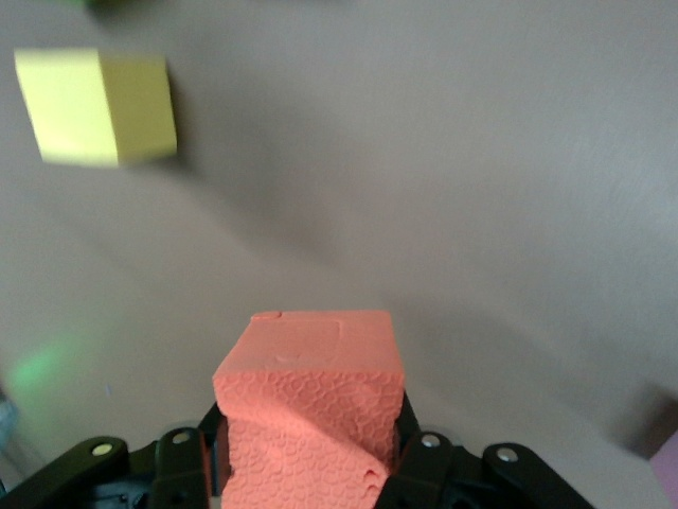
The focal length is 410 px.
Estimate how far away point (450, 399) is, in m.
0.340
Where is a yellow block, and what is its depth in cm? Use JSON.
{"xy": [100, 108], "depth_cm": 24.4}
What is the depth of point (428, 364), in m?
0.331
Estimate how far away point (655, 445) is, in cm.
31.1
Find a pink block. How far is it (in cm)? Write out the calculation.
Location: (309, 386)
Opposite edges: (220, 409), (399, 409)
Apparent span = 399 - 220 = 179 px
Real span ~ 5.6 cm
Distance from the camera = focal length * real span / apparent span = 410 * 5.6 / 179 = 12.8 cm
